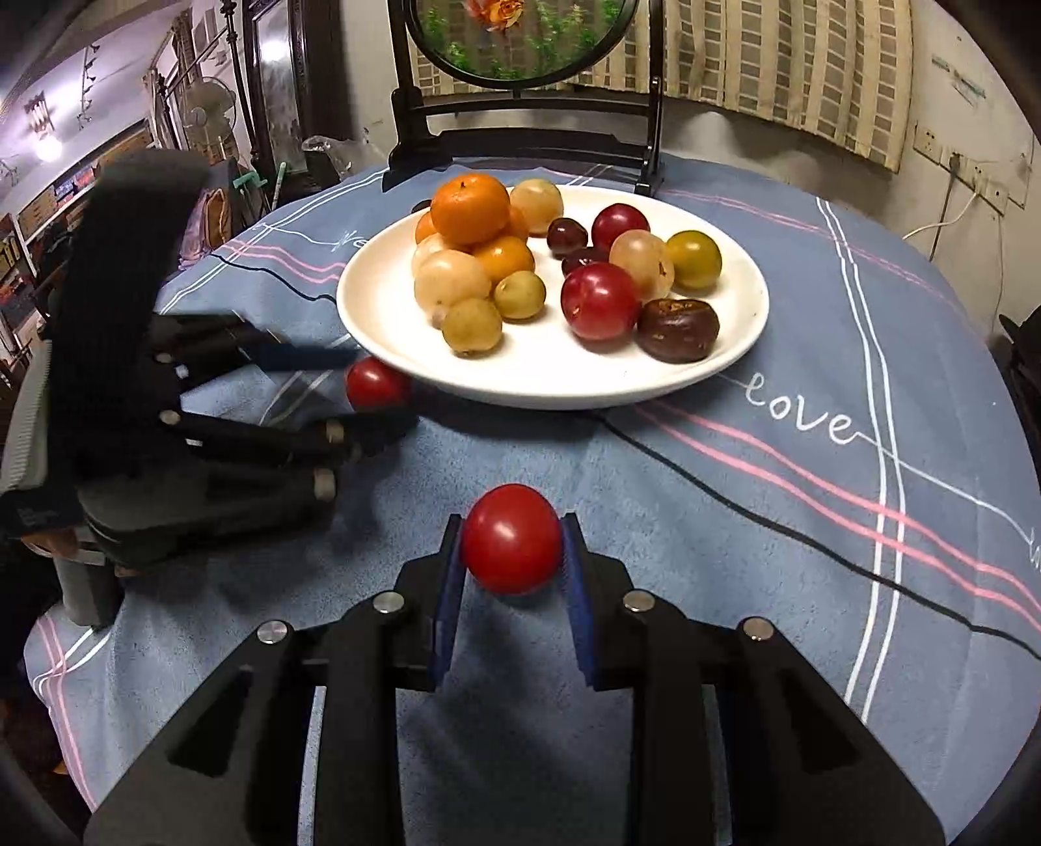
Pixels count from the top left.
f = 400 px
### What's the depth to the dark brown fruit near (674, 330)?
0.169 meters

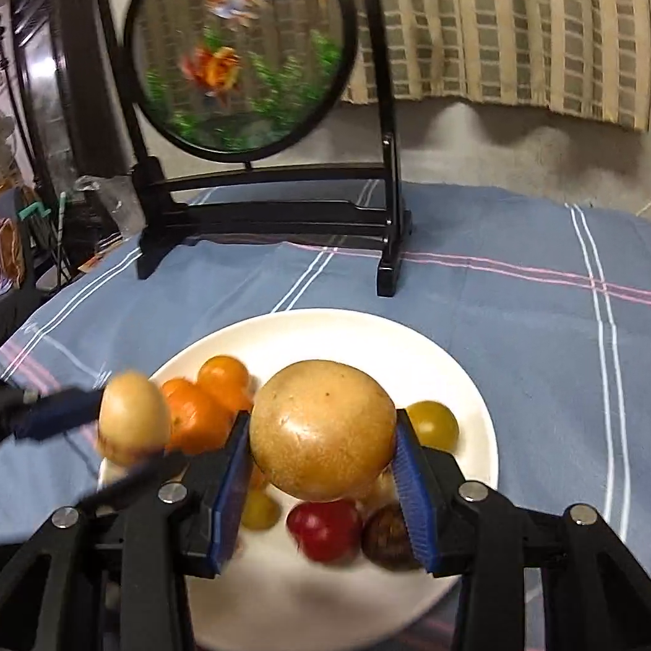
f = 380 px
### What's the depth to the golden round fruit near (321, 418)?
0.099 meters

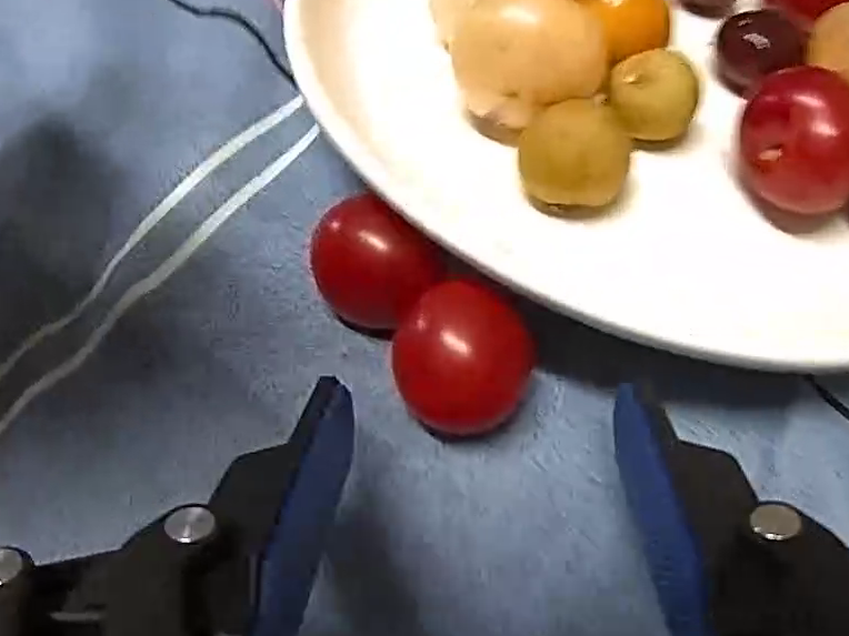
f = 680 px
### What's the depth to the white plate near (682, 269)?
0.164 meters

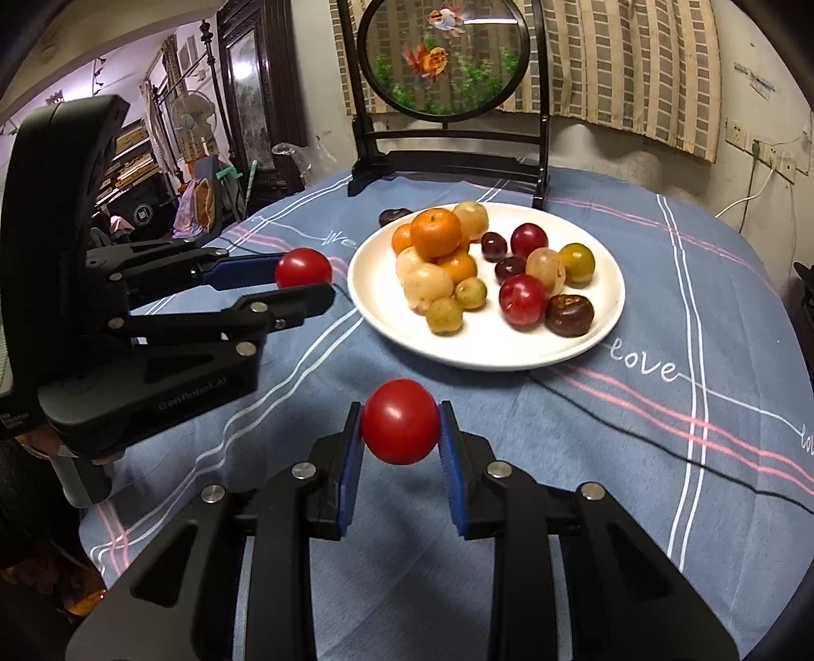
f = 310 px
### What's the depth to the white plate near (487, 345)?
0.229 meters

